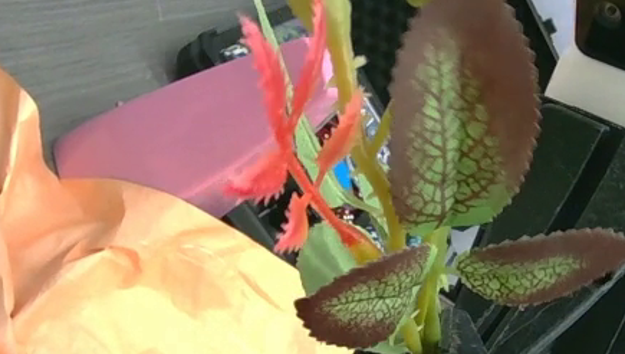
[request] Where along the depth axis is the point at column 183, row 233, counting from the camera? (Unit: m) Format: JSON
[reply] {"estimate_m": 0.431}
[request] How much farther from the viewer is the point at column 378, row 10 than the point at column 203, row 123? (Unit: m) Format: JSON
[reply] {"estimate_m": 0.293}
[request] what is distance of the point at column 138, row 353 to the camera
(Unit: m) Format: JSON
[reply] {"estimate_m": 0.432}
[request] How far from the camera would you say the point at column 398, row 331 is? (Unit: m) Format: JSON
[reply] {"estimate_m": 0.098}
[request] Report the depth value at the point at column 378, row 88. (Unit: m) Format: JSON
[reply] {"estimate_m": 0.741}
[request] For this image, determine the depth of the point at column 528, row 85. (Unit: m) Format: JSON
[reply] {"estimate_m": 0.084}
